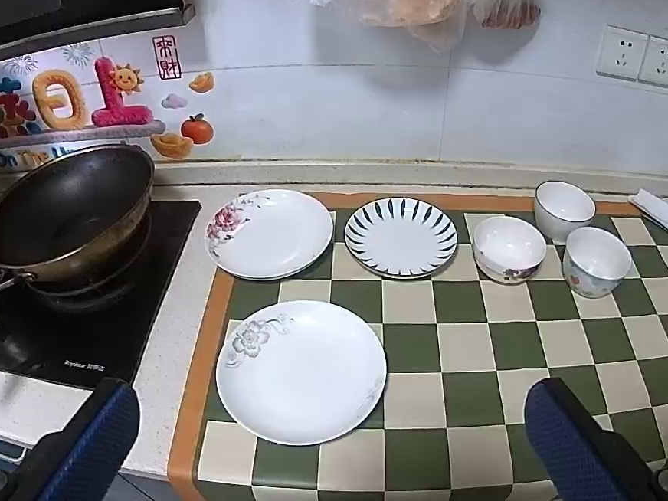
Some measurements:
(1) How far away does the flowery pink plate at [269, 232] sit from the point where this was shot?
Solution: 77.4 centimetres
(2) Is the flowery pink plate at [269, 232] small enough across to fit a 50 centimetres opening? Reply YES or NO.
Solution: YES
